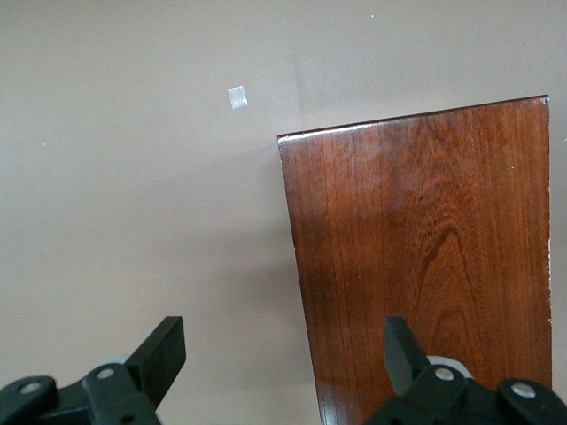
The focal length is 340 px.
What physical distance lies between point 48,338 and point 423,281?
0.624 metres

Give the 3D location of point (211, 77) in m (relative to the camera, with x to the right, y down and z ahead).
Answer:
(-0.111, -0.207, 0.509)

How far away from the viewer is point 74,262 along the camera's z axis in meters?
0.566

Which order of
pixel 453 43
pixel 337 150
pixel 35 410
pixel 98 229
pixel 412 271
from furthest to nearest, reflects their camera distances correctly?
pixel 98 229 → pixel 453 43 → pixel 412 271 → pixel 337 150 → pixel 35 410

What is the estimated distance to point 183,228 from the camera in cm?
55.3

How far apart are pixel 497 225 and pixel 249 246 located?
13.75 inches

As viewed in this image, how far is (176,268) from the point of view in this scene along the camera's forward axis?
565mm

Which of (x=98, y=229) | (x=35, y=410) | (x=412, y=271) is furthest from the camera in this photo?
(x=98, y=229)

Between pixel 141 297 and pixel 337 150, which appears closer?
pixel 337 150

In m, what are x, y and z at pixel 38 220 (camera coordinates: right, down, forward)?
(-0.403, 0.006, 0.553)

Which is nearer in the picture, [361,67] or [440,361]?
[440,361]

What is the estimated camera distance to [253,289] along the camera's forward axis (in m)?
0.570

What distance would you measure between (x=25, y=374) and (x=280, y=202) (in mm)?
551

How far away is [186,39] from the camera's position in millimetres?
499

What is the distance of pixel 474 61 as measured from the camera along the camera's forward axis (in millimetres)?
502

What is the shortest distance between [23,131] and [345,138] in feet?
1.666

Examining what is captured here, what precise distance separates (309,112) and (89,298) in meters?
0.478

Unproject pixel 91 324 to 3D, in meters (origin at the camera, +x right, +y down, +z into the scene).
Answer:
(-0.335, 0.186, 0.586)

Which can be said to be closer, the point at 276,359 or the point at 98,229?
the point at 98,229

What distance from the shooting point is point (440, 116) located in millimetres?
320

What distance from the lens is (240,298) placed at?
0.574m

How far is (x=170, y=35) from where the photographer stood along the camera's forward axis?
1.634ft

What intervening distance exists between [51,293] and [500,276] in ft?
2.170
